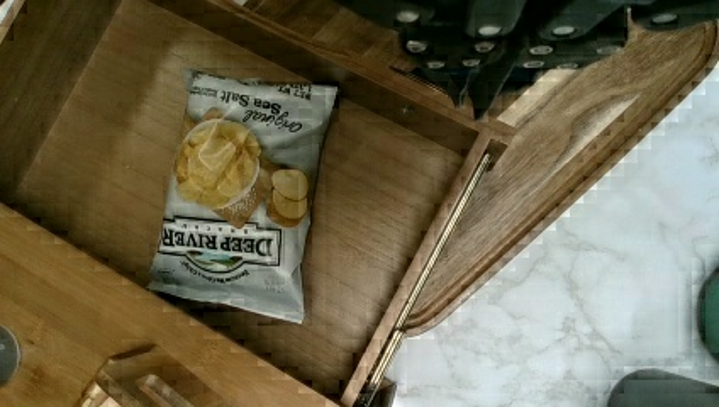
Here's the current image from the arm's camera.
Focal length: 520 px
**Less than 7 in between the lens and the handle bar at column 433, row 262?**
nope

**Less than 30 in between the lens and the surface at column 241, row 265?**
yep

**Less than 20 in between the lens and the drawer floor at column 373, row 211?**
yep

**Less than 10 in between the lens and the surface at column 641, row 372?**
nope

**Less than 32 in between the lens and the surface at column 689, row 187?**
yep

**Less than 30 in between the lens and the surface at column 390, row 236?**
yep

